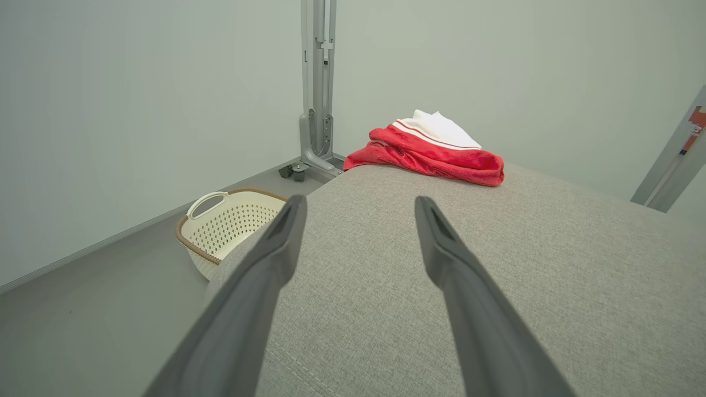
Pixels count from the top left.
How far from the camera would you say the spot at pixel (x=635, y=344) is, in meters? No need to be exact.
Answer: around 0.20 m
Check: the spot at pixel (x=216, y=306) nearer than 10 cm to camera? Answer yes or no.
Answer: yes
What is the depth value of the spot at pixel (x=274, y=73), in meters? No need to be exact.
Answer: around 0.83 m
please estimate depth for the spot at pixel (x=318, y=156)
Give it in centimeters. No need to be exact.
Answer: around 110 cm
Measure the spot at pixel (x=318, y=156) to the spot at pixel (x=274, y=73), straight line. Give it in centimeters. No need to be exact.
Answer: around 37 cm
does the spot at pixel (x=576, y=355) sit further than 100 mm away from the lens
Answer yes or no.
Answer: yes
